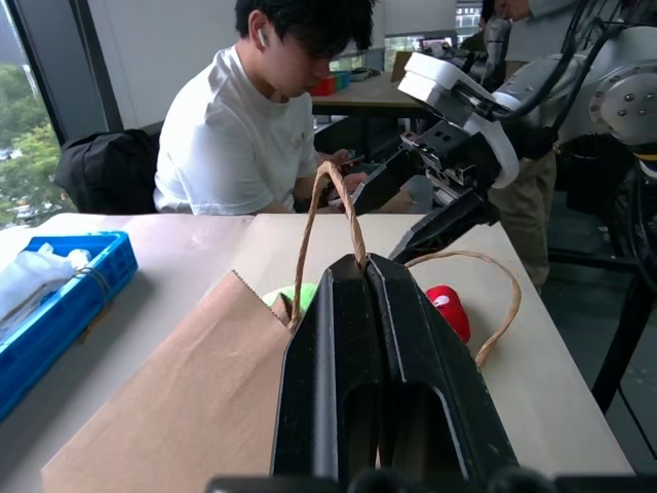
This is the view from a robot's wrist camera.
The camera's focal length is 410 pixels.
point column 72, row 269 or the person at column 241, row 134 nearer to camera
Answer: point column 72, row 269
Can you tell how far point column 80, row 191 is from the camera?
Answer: 90.6 centimeters
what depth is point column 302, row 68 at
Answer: 72.6 centimeters
